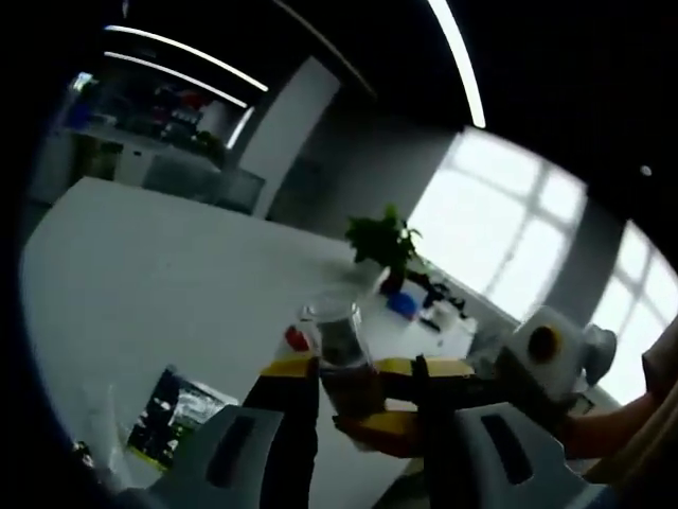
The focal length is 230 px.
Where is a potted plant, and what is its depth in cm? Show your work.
Location: (382, 243)
Edges: (359, 218), (406, 267)
Apparent span = √((406 − 359)² + (267 − 218)²) = 68 px
Actual span ≈ 32.0 cm
Depth = focal length × actual span / apparent span = 230 × 32.0 / 68 = 108.2 cm
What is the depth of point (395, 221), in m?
1.068
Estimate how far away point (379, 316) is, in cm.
80.1
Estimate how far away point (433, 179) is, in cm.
233.4
